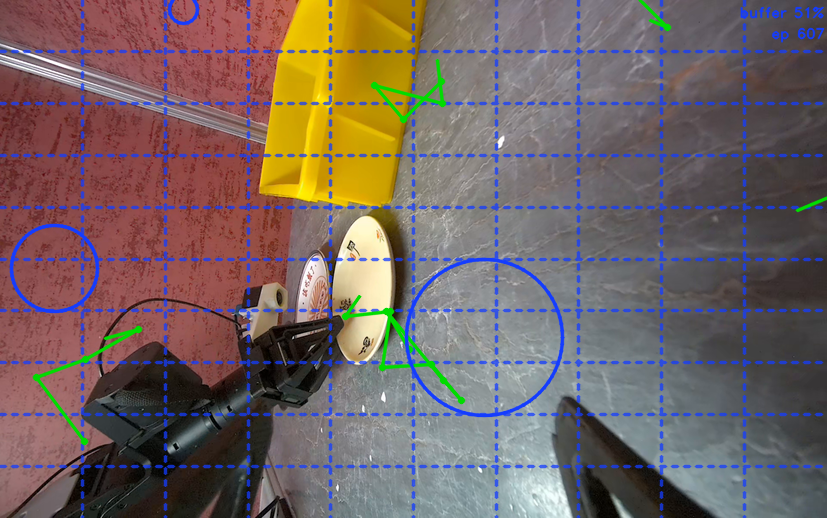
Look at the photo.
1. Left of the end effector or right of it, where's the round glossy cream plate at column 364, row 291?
left
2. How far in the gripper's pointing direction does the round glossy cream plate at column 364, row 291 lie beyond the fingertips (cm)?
about 22.3 cm
